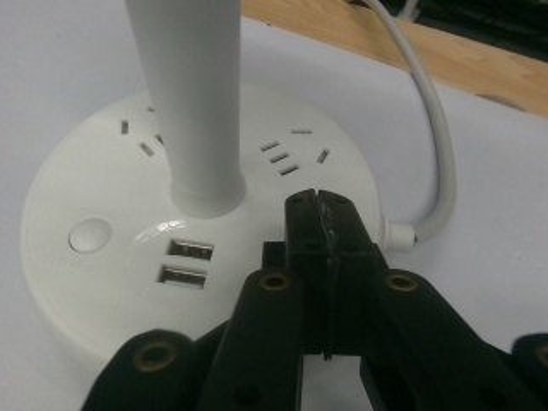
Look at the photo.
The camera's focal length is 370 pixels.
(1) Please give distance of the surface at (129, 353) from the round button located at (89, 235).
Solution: roughly 6.4 cm
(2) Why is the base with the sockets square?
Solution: The base isn't square; it is round.
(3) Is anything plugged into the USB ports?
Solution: No, both USB ports are empty.
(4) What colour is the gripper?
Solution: Black
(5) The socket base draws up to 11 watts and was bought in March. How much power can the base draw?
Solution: Up to 11 watts
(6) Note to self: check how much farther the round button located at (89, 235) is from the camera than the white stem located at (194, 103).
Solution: roughly 2.7 cm
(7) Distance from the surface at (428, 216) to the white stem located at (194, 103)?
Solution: roughly 10.6 cm
